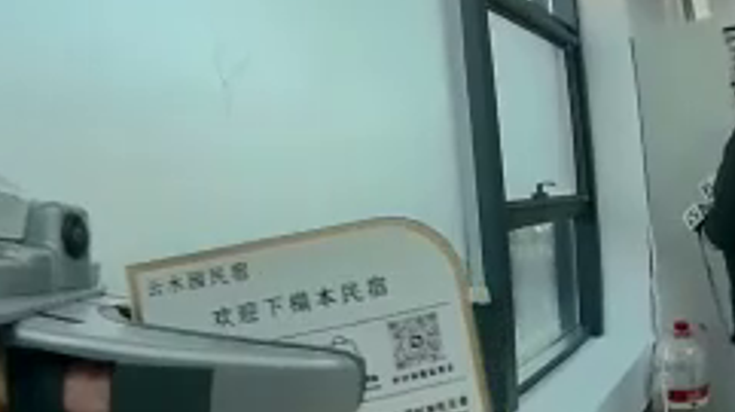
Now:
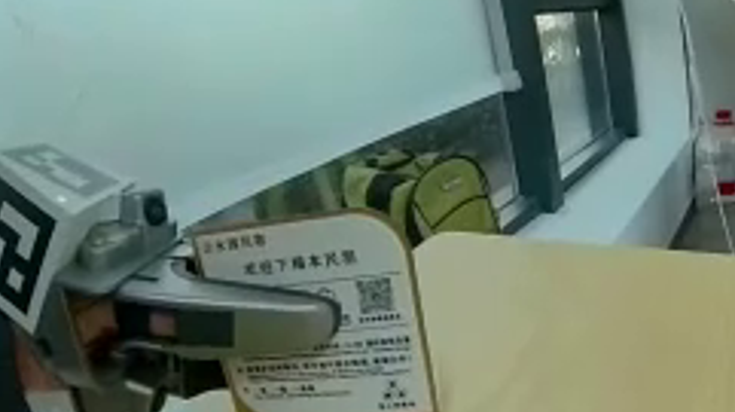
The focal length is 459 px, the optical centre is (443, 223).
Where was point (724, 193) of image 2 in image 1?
[675, 402]
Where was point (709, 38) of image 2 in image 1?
[672, 253]
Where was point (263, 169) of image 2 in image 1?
hidden
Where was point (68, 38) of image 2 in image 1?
[105, 249]
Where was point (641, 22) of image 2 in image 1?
[613, 232]
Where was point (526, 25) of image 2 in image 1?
[499, 245]
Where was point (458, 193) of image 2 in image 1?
out of view
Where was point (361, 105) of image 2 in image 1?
hidden
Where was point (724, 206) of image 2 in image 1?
out of view
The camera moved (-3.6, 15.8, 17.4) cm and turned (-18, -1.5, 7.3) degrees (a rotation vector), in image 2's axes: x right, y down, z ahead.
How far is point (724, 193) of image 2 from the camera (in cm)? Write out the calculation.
In image 1: (675, 402)
Lens distortion: too large to triangulate
Depth ≈ 169.8 cm
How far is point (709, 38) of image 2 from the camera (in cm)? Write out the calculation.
In image 1: (672, 253)
Lens distortion: too large to triangulate
Depth ≈ 164.9 cm
